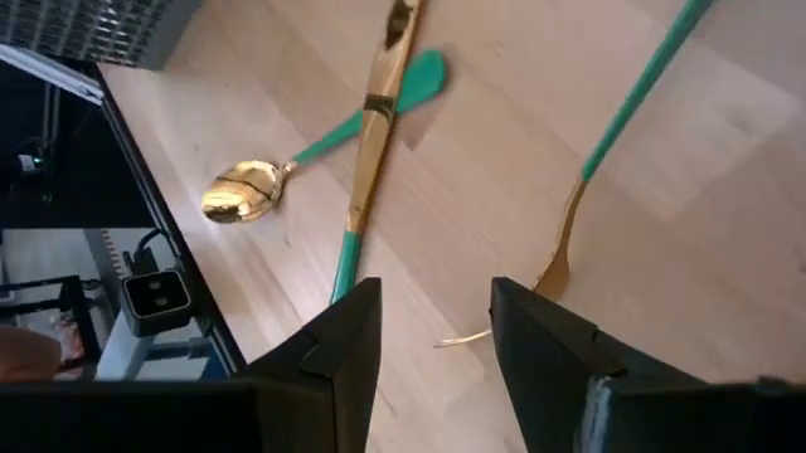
Horizontally, the spoon near column 244, row 193 falls on this side of the gripper in the photo: left
The horizontal direction the spoon near column 244, row 193 must move in the image to reach the green handle near column 423, row 76 is right.
The green handle near column 423, row 76 is the target; the vertical direction the spoon near column 244, row 193 needs to travel in the image is up.
